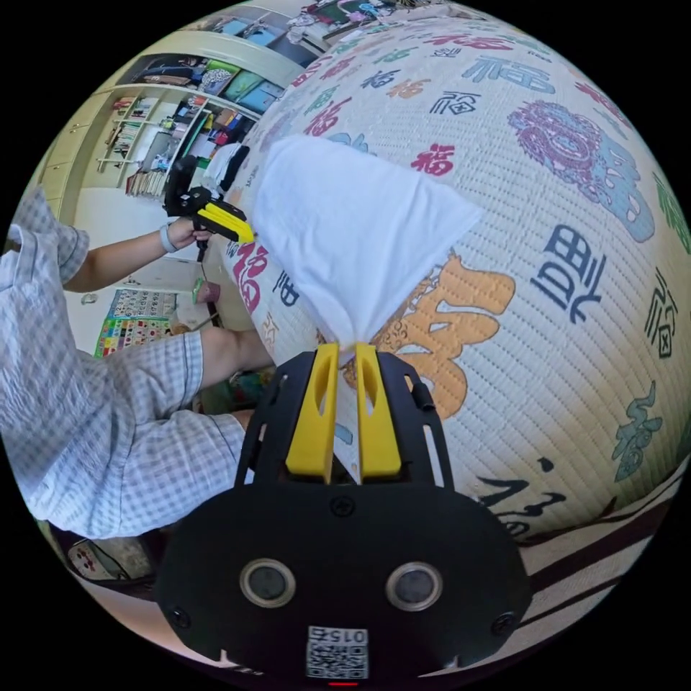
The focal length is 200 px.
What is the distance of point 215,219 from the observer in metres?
0.246

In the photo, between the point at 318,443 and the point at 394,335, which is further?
the point at 394,335

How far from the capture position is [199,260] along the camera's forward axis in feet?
7.642

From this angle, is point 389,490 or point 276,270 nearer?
point 389,490

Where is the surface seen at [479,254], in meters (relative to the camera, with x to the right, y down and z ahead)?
(0.102, -0.075, 0.125)

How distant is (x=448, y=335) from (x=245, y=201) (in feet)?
1.794

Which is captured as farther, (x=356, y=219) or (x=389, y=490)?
(x=356, y=219)

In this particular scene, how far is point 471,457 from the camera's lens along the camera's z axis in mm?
139

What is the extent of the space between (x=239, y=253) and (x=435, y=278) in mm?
407

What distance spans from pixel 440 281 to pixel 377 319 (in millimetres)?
66

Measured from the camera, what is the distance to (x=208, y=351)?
0.441 meters

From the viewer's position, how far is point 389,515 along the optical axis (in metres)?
0.042

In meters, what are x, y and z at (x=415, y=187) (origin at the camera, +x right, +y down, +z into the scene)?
(0.064, -0.153, 0.145)

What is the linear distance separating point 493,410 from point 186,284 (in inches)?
109.03

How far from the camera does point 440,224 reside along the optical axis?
14.0 centimetres

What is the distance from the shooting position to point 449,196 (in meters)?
0.130

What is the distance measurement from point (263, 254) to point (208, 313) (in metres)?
1.922

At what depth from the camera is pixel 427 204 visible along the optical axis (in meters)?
0.142

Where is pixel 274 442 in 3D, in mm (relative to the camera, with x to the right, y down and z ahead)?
(-26, 32, 66)

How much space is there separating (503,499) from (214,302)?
2.417 metres

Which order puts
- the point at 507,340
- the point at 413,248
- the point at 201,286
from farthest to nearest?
the point at 201,286 > the point at 413,248 > the point at 507,340

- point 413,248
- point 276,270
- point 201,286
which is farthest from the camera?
point 201,286

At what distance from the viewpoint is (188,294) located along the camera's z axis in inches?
69.64
